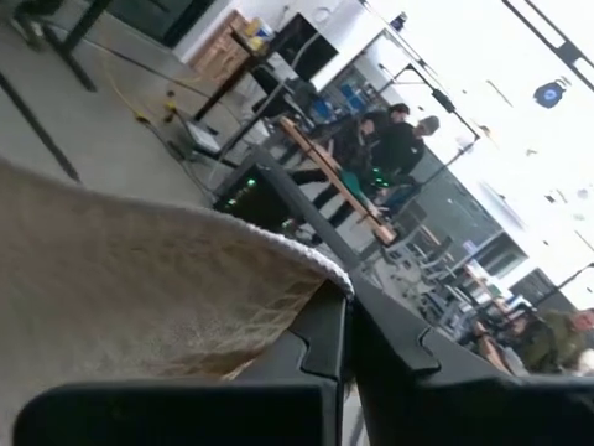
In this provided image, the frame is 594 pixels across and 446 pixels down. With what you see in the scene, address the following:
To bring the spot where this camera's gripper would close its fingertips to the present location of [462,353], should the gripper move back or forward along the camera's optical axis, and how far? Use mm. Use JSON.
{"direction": "back", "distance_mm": 45}

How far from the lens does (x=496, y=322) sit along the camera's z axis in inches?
124.97

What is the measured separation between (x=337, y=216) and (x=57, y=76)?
2003 millimetres

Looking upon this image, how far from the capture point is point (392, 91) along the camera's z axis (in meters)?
3.27

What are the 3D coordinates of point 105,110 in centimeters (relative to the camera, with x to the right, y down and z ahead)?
(-119.1, -69.8, 253.6)

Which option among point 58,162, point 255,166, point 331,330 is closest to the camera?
point 331,330

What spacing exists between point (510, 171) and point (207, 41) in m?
2.85

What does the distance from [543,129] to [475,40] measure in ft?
2.98

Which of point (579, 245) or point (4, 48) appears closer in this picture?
point (4, 48)

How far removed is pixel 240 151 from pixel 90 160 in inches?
48.25

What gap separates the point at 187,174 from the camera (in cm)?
285.3

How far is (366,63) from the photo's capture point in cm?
351.7

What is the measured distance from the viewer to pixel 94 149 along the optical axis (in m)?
2.19

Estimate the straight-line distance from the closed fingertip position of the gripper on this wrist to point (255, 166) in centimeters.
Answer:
263.5

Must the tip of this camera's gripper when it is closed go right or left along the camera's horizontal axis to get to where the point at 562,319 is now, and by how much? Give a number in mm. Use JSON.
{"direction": "right", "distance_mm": 1991}

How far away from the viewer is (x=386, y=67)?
3.47 meters

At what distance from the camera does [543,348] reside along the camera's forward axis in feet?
9.65

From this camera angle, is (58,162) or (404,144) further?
(404,144)

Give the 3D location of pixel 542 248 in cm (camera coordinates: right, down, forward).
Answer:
(201.7, 20.8, 322.7)

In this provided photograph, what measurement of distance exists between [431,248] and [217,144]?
1.95 metres

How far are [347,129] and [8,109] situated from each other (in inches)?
78.79

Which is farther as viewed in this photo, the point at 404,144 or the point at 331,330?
the point at 404,144

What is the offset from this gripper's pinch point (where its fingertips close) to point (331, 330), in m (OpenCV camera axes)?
(-0.007, 0.000, -0.035)

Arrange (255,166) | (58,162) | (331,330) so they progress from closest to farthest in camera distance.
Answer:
(331,330)
(58,162)
(255,166)

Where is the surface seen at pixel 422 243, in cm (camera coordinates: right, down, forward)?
(106.7, 17.3, 338.8)

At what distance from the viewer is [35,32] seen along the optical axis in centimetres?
232.3

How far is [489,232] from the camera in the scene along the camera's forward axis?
10.851 feet
